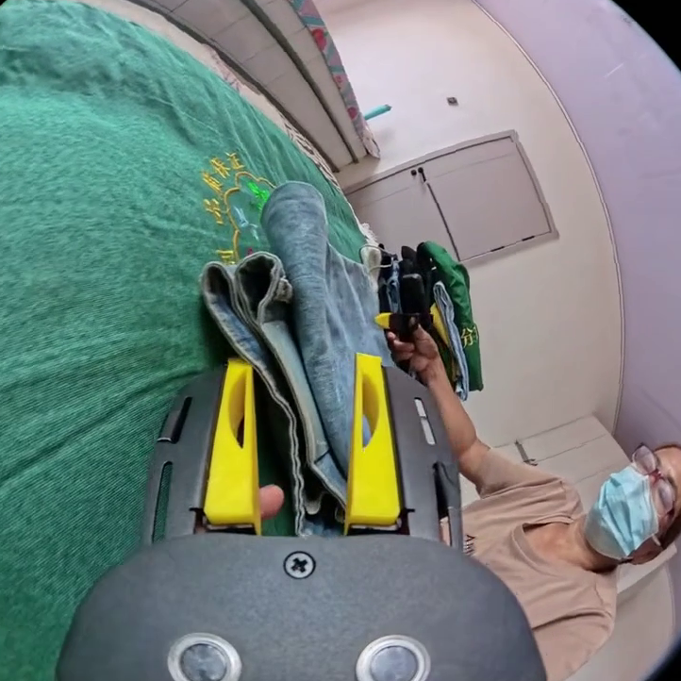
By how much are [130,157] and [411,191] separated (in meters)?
4.266

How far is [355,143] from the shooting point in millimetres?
3153

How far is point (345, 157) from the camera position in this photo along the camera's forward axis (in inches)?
136.43

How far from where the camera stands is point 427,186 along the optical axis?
3605 mm

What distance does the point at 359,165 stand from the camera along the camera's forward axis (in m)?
3.703

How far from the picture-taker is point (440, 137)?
3250mm

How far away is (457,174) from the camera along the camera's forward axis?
344.2 centimetres

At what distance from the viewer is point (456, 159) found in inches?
132.52

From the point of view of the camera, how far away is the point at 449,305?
4.177 ft

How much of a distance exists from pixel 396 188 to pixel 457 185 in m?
0.950

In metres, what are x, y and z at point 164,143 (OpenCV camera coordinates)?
(-0.245, -0.298, 0.272)

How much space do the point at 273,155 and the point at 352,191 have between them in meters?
3.717

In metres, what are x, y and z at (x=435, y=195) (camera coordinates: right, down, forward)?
(1.482, -2.203, 3.625)

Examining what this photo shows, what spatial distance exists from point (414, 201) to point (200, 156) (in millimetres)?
4076

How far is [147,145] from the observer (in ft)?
0.775

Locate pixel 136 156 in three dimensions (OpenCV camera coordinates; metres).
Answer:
(-0.235, -0.231, 0.213)
